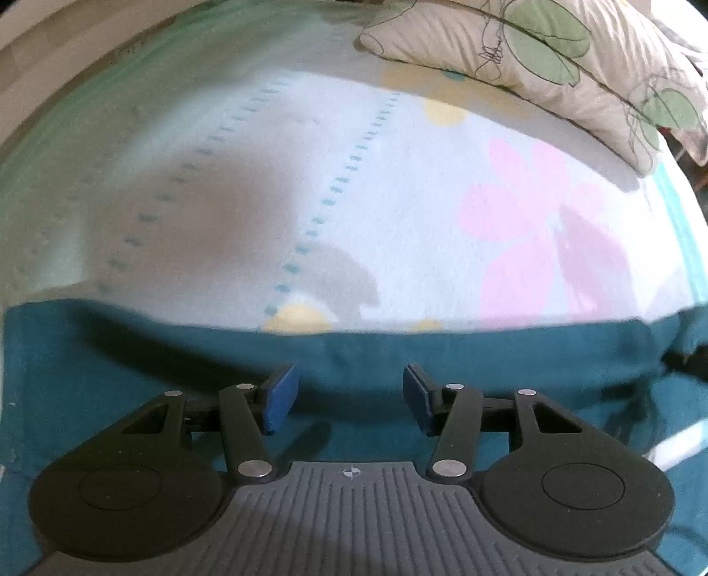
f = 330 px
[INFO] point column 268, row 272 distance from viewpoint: 225 mm
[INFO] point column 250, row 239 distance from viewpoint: 235 mm
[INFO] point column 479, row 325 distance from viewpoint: 224 mm
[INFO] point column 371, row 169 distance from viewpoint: 279 mm
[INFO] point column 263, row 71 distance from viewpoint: 346 mm
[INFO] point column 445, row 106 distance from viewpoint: 349 mm
